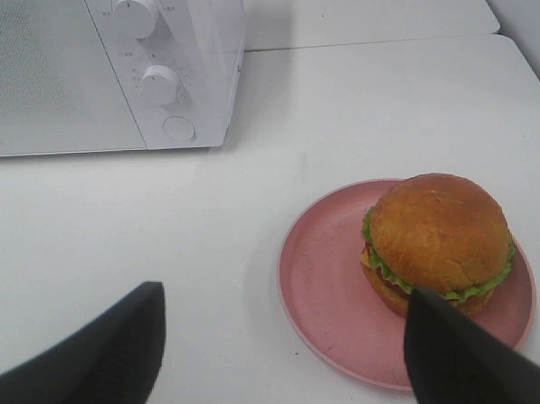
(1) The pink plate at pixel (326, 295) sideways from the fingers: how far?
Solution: right by 3.8 centimetres
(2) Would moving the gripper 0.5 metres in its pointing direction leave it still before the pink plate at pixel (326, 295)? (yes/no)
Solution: no
